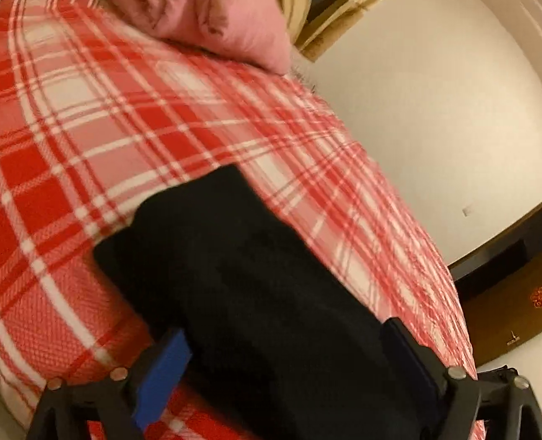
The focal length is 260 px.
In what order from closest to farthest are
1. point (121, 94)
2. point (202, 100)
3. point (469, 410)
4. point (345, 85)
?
point (469, 410) → point (121, 94) → point (202, 100) → point (345, 85)

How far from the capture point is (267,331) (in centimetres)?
13.1

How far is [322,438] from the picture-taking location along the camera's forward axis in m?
0.114

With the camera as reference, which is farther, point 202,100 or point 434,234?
point 434,234

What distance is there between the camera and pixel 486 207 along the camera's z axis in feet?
6.111

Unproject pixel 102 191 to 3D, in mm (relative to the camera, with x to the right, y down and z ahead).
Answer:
(-106, -21, 136)

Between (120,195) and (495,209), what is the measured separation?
9.422 feet

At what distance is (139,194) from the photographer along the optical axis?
153mm

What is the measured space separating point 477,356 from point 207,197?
302.9cm

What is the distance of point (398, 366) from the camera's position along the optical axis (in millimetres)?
82

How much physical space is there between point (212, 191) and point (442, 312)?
0.721 metres

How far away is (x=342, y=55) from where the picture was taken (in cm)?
152.6

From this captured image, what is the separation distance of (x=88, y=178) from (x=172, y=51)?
11.52 inches

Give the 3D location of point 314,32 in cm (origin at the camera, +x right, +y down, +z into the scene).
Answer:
(25.7, -124.8, 133.9)

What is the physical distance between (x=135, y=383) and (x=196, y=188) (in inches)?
4.40

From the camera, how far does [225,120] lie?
0.288 m

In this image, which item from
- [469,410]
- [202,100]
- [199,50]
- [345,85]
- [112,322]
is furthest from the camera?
[345,85]

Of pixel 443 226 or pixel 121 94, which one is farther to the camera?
pixel 443 226

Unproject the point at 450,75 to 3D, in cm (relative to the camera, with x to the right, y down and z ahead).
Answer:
(138.4, -122.6, 143.2)

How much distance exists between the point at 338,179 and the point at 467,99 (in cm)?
204.1

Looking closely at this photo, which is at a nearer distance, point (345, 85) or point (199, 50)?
point (199, 50)

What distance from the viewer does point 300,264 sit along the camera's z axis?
18.9 cm

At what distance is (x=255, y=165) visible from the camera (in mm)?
271
